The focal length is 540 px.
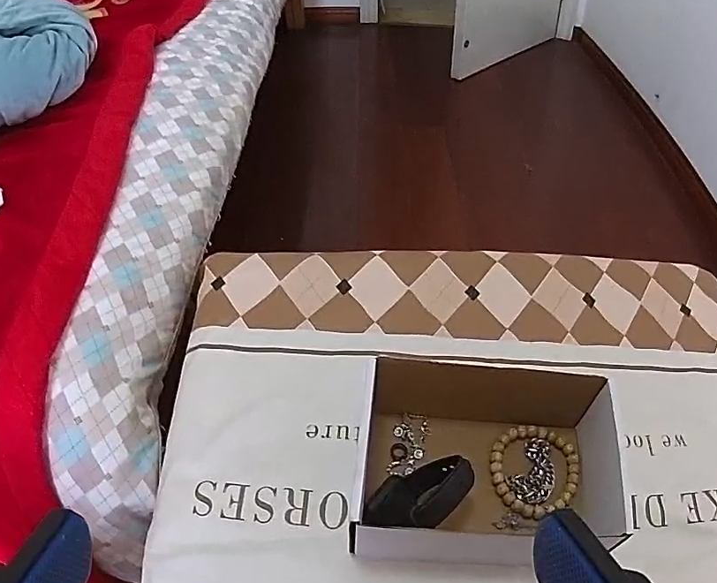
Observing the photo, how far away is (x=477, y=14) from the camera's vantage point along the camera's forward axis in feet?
5.384

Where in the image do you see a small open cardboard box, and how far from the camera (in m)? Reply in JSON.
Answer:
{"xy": [607, 453], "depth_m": 0.342}

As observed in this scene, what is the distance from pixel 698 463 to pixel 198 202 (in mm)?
593

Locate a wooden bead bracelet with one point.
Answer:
[501,462]

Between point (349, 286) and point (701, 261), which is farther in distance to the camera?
point (701, 261)

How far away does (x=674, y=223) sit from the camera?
1327 mm

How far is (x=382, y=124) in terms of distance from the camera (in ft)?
5.132

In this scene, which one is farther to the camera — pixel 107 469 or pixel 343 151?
pixel 343 151

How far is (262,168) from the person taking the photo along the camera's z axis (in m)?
1.411

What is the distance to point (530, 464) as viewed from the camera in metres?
0.391

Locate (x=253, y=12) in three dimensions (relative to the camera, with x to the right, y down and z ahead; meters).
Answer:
(-0.210, -0.608, 1.047)

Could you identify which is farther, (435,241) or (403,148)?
(403,148)

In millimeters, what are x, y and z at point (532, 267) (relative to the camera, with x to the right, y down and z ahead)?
(177, -27, 535)

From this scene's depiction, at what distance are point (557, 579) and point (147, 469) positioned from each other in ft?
1.354

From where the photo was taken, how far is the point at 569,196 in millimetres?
1363

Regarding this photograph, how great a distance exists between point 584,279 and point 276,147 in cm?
113.1

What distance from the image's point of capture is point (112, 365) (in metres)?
0.439

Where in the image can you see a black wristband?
(421, 493)

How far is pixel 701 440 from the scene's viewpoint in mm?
404

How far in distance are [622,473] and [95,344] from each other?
0.432 m
